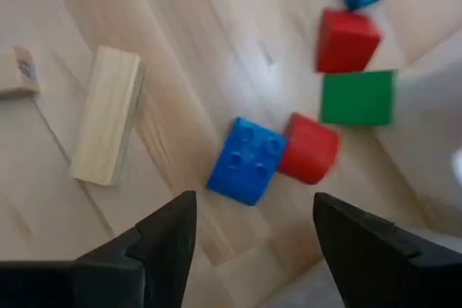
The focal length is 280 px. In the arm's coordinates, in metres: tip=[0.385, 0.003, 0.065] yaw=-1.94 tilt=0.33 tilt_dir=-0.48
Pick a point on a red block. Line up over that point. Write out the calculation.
Red block: pixel (308, 159)
Going straight down, the gripper lands at: (246, 184)
Gap right in the image ≈ 0.035 m
Gap up in the image ≈ 0.015 m
Image right, in the arm's axes = (cos(yaw), sin(yaw)) = (cos(-1.94), sin(-1.94)) = (-0.361, -0.933)
Image up, in the arm's axes = (-sin(yaw), cos(yaw)) = (0.933, -0.361)
Move = gap right × image right + gap up × image up = 0.035 × (-0.361, -0.933) + 0.015 × (0.933, -0.361) = (0.001, -0.038) m
New position = tip + move = (0.385, 0.003) + (0.001, -0.038) = (0.386, -0.035) m
Distance to move = √(0.001² + (-0.038)²) = 0.038 m
Lined up already (within 0.02 m)? 0.038 ≥ 0.02, so no
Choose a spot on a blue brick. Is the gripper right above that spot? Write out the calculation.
Blue brick: pixel (251, 154)
Going straight down, the gripper lands at: (246, 184)
Gap right in the image ≈ 0.002 m
Gap up in the image ≈ 0.017 m
Image right, in the arm's axes = (cos(yaw), sin(yaw)) = (cos(-1.94), sin(-1.94)) = (-0.361, -0.933)
Image up, in the arm's axes = (-sin(yaw), cos(yaw)) = (0.933, -0.361)
Move = gap right × image right + gap up × image up = 0.002 × (-0.361, -0.933) + 0.017 × (0.933, -0.361) = (0.015, -0.008) m
New position = tip + move = (0.385, 0.003) + (0.015, -0.008) = (0.400, -0.005) m
Distance to move = √(0.015² + (-0.008)²) = 0.017 m
Lined up (within 0.02 m)? 0.017 < 0.02, so yes
